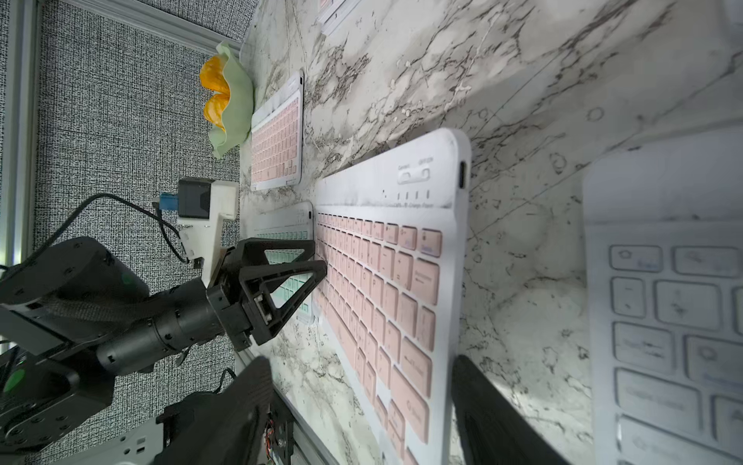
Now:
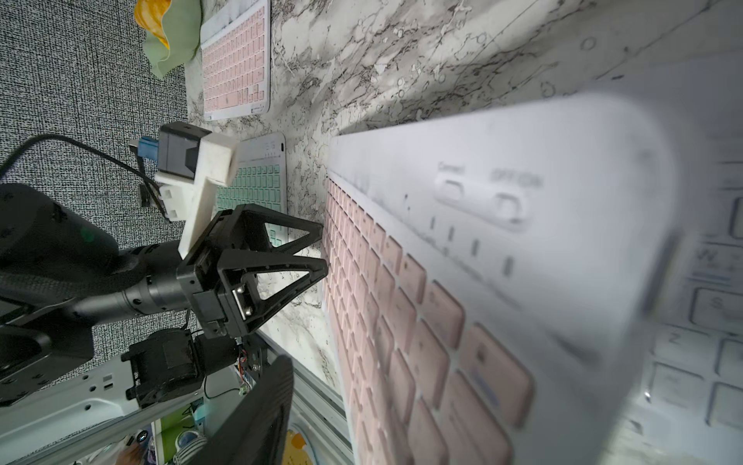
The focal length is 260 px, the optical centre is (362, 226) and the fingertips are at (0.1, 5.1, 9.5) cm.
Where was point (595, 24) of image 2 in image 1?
[599, 95]
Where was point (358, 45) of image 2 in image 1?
[372, 124]
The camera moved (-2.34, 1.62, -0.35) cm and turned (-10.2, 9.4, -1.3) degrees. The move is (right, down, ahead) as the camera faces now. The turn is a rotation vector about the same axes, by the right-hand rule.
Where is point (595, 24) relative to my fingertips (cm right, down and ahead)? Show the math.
Same point in image 1: (599, 95)
Lens distortion: small
With the camera's turn undone = (599, 95) rotated by (10.2, -9.4, 1.3) degrees = (553, 58)
Disparity in x = 553 - 595 = -42 px
Pixels from centre = 553 - 362 = 191 px
Depth = (focal length · move right - pixels from centre · move ahead) / disparity = (260 · (-2.34) - 191 · (-0.35)) / (-42) = (-608.4 - (-66.85)) / (-42) = -541.55 / (-42) = 12.9 cm
Right of the camera ≈ 11.7 cm
Down from the camera ≈ -9.3 cm
From the fingertips = (right, down, depth) - fingertips = (11.7, -9.3, 12.9) - (0.1, 5.1, 9.5) = (11.6, -14.4, 3.4) cm
Would closing now pinch that exact spot? no
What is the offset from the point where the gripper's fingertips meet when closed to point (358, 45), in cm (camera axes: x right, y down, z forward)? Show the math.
Same point in image 1: (372, 124)
Lens distortion: small
With the camera's turn undone = (372, 124) rotated by (10.2, -9.4, 1.3) degrees = (331, 65)
Disparity in x = 331 - 358 = -27 px
Pixels from centre = 331 - 362 = -31 px
Depth = (focal length · move right - pixels from centre · move ahead) / disparity = (260 · (-2.34) - (-31) · (-0.35)) / (-27) = (-608.4 - 10.85) / (-27) = -619.25 / (-27) = 22.9 cm
Right of the camera ≈ -0.3 cm
Down from the camera ≈ -14.9 cm
From the fingertips = (right, down, depth) - fingertips = (-0.3, -14.9, 22.9) - (0.1, 5.1, 9.5) = (-0.4, -20.0, 13.4) cm
Would closing now pinch that exact spot? no
